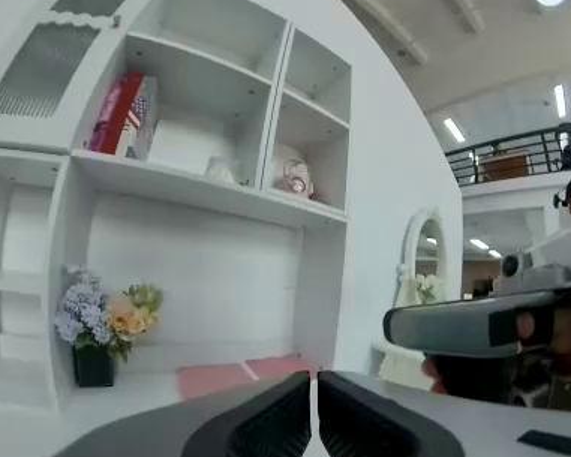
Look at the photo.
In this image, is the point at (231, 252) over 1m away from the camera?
No
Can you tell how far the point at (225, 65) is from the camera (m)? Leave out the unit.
0.514
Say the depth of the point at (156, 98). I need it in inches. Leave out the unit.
21.2
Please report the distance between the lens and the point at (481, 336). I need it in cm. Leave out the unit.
8.4
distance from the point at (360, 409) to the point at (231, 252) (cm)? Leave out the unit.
68.9
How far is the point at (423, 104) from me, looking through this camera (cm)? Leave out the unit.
356.1
